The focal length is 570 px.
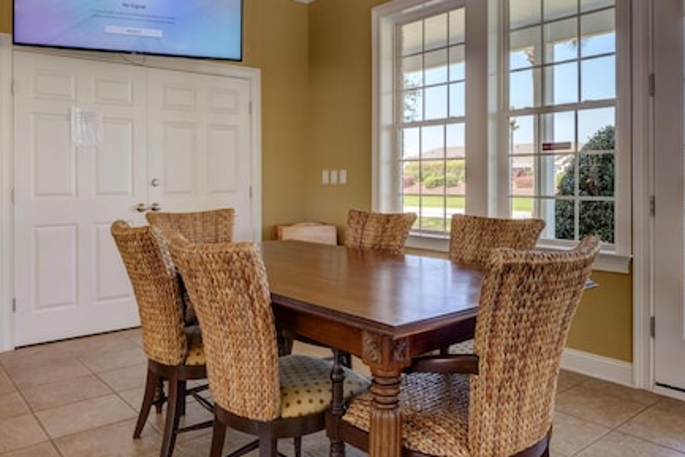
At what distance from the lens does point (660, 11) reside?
2.76 meters

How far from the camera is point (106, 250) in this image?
4.24 meters

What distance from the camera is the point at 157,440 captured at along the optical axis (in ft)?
8.46

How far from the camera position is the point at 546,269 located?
55.2 inches

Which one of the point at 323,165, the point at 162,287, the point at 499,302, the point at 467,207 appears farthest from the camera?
the point at 323,165

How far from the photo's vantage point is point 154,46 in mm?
3745

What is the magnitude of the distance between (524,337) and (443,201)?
8.97 feet

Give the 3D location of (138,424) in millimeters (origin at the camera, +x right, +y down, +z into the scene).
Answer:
(-882, 845, 2577)

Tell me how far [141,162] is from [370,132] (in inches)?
70.2

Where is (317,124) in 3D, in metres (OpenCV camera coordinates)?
(-0.23, -0.96, 5.13)

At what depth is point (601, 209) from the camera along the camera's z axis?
10.4 feet

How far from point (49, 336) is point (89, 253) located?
0.60 metres

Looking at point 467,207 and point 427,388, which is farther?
point 467,207

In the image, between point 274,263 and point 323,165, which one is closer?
point 274,263

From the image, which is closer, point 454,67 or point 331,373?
point 331,373

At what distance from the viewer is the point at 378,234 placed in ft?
10.1

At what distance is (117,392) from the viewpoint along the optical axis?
313 cm

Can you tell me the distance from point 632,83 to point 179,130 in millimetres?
3245

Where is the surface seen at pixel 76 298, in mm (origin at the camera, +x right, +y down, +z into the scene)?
(-1879, 484, 4156)

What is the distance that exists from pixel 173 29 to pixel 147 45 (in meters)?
0.20

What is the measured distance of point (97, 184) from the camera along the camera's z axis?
163 inches

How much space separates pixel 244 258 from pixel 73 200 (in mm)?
2954

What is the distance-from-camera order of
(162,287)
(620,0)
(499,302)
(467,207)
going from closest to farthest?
(499,302), (162,287), (620,0), (467,207)
